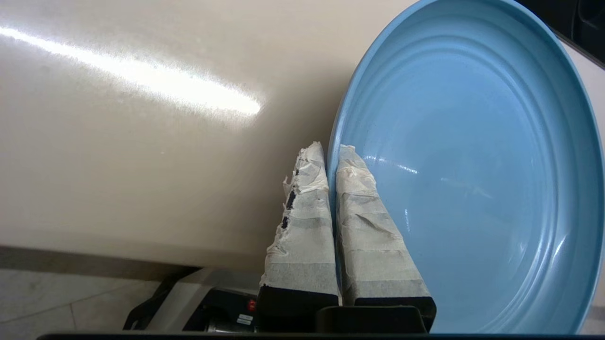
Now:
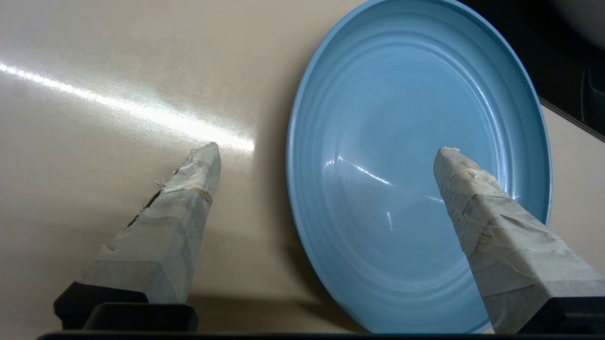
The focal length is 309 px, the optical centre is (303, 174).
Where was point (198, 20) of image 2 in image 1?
out of view
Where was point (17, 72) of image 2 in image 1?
out of view
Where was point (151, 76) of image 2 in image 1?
out of view
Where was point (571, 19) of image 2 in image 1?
out of view
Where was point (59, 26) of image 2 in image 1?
out of view
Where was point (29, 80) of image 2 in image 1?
out of view
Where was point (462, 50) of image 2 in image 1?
out of view
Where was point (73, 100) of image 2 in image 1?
out of view
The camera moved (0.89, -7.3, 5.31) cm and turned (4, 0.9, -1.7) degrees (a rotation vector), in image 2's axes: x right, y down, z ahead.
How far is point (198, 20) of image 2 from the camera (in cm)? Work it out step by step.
Match in image 1: out of view, so can't triangulate
Estimated depth ≈ 14.1 cm
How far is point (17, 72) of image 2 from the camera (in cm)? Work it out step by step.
Match in image 1: out of view, so can't triangulate
Estimated depth ≈ 11.4 cm
